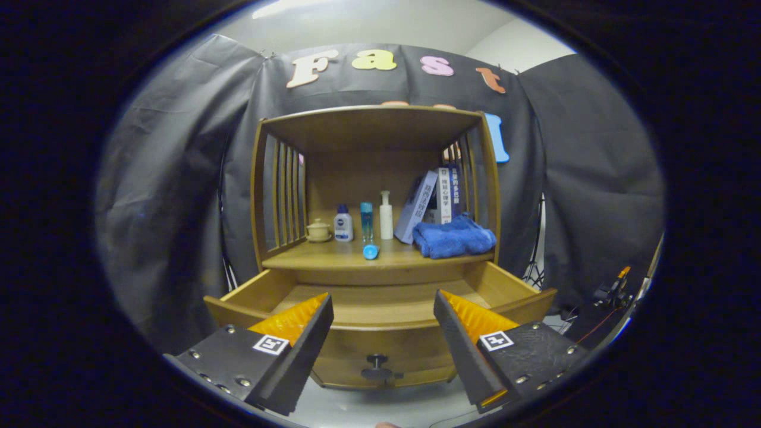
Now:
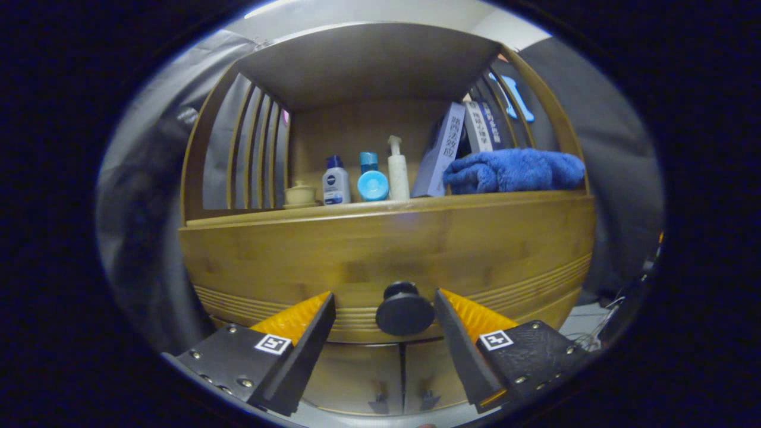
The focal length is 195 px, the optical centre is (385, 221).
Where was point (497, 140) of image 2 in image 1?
[456, 202]
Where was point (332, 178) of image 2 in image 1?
[340, 221]
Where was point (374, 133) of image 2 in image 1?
[372, 179]
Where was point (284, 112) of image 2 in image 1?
[300, 156]
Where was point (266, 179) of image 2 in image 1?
[293, 217]
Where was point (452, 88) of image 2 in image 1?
[436, 143]
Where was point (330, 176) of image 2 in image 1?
[339, 220]
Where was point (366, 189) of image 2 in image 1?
[365, 253]
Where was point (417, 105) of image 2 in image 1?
[406, 156]
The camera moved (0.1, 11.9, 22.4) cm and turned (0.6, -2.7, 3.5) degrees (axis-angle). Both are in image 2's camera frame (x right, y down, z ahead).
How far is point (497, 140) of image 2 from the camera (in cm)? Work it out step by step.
In image 1: (456, 202)
Lens distortion: too large to triangulate
Depth by eye: about 32.9 cm
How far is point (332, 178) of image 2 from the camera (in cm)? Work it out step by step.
In image 1: (340, 221)
Lens distortion: too large to triangulate
Depth by eye: about 41.2 cm
